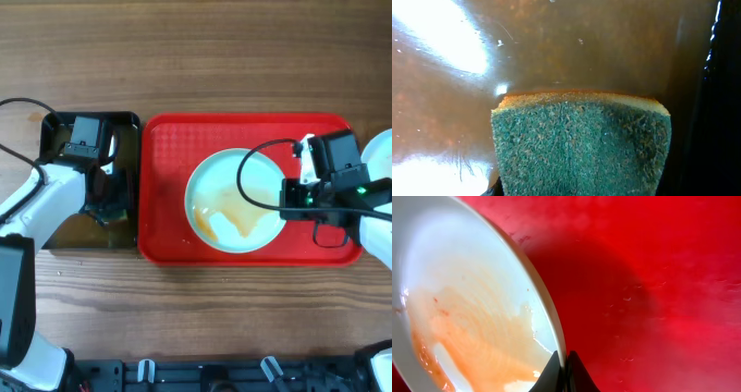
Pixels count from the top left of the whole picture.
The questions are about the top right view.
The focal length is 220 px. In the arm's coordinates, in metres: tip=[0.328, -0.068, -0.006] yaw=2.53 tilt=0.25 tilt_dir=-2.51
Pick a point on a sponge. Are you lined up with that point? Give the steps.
Sponge: pixel (581, 168)
Spot straight below the gripper: (579, 192)
Error right in the picture ≈ -0.001 m
Error up in the picture ≈ 0.015 m
Picture right, in the arm's axes = (cos(yaw), sin(yaw)) = (cos(2.53), sin(2.53)) = (-0.819, 0.574)
Picture up, in the arm's axes = (-sin(yaw), cos(yaw)) = (-0.574, -0.819)
Move = error right * picture right + error up * picture up = -0.001 * (-0.819, 0.574) + 0.015 * (-0.574, -0.819) = (-0.008, -0.013) m
New position = tip + move = (0.328, -0.068) + (-0.008, -0.013) = (0.320, -0.081) m
Length of the move = sqrt((-0.008)^2 + (-0.013)^2) = 0.015 m
Lined up (within 0.02 m)? 0.015 < 0.02, so yes
